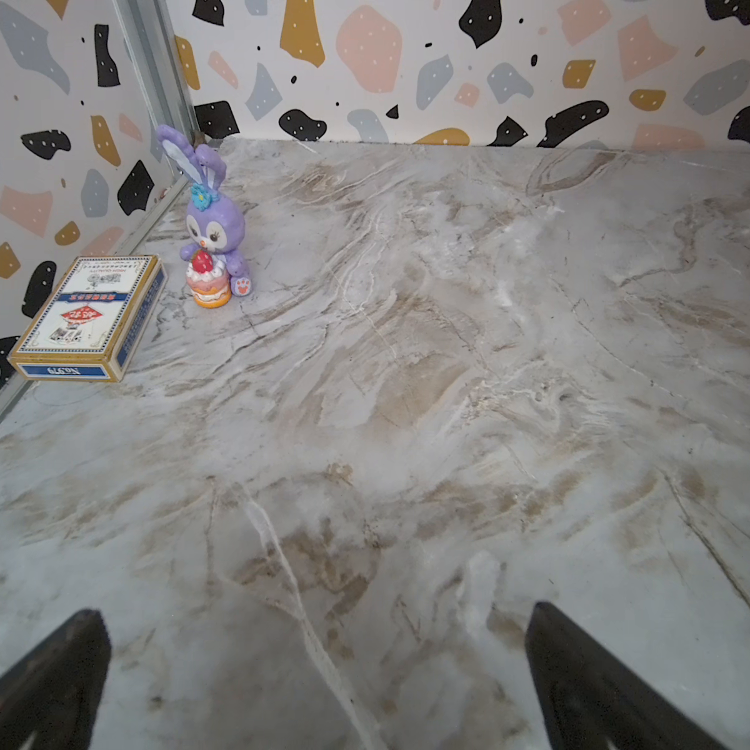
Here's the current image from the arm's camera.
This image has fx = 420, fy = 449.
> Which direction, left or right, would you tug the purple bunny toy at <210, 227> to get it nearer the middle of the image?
Right
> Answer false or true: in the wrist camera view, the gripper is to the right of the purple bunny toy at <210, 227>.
True
